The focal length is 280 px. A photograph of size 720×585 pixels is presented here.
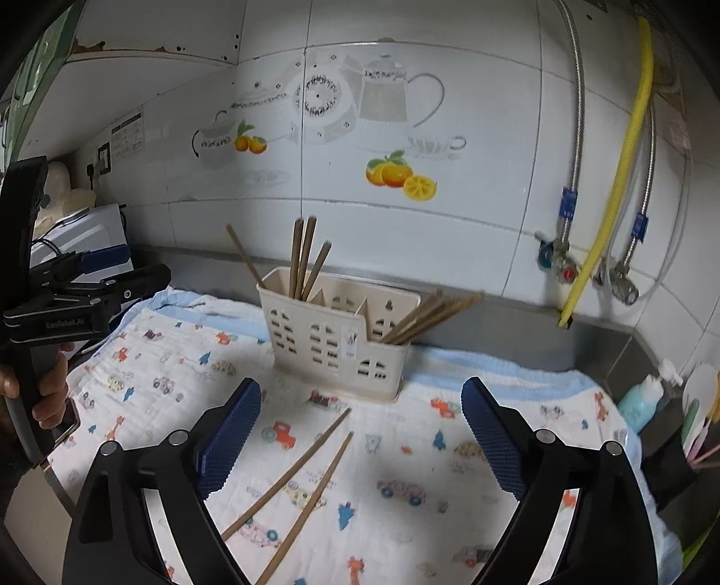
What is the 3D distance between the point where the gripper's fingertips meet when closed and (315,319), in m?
0.189

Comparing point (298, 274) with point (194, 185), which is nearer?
point (298, 274)

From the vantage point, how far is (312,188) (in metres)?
0.386

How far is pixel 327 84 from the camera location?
293mm

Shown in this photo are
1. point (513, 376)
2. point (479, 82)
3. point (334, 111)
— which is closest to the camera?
point (479, 82)

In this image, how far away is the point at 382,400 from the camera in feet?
1.184

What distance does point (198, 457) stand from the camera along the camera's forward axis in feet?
0.203

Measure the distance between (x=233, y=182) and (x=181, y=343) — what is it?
301 mm

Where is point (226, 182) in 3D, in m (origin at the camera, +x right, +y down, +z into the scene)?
(-0.232, -0.215, 0.410)

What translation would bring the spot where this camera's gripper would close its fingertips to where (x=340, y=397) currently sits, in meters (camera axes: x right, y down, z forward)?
(-0.027, 0.088, 0.235)

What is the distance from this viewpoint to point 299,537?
202 mm

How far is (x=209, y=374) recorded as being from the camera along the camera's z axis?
0.378 m

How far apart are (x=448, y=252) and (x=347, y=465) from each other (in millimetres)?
316

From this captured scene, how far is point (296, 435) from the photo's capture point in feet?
1.022

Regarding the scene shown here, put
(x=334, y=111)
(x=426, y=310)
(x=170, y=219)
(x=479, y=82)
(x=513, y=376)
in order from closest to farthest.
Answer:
(x=426, y=310) → (x=479, y=82) → (x=334, y=111) → (x=513, y=376) → (x=170, y=219)

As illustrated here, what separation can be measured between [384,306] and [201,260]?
1.241 ft

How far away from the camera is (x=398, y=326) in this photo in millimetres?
260

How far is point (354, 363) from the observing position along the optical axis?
0.332m

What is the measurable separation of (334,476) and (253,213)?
16.34 inches

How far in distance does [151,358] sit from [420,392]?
45.7cm

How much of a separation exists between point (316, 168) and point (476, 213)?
239 mm

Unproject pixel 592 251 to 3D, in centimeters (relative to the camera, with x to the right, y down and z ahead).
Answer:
(34.7, -8.1, 29.8)

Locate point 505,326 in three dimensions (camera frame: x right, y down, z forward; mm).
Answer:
(230, 31, 393)

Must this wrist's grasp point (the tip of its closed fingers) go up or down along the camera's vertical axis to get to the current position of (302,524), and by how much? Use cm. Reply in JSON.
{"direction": "down", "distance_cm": 18.7}

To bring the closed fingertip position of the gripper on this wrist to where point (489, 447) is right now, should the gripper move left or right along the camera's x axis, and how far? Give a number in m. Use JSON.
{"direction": "right", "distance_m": 0.045}

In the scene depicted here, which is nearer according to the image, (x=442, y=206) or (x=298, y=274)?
(x=298, y=274)

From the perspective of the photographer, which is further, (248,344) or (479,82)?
(248,344)
